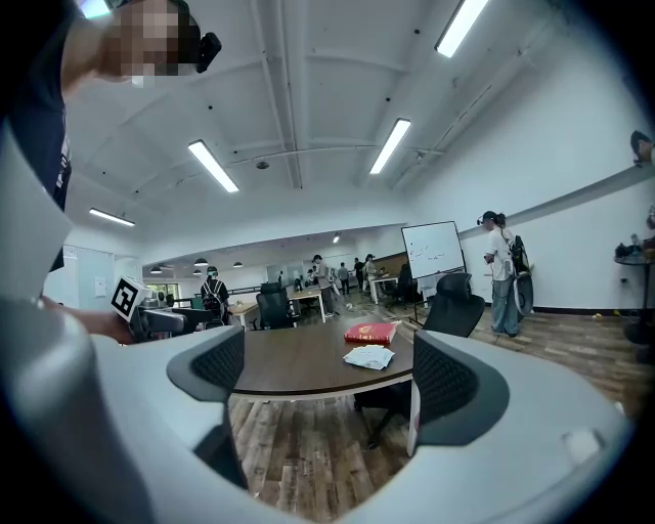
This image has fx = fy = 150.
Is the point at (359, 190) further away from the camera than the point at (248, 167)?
yes

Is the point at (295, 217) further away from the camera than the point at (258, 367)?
yes

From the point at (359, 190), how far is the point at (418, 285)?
2.86 meters

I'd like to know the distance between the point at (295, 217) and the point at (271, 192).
0.94 meters

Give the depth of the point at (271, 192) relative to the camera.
3.71 meters

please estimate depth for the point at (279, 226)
3.64 meters

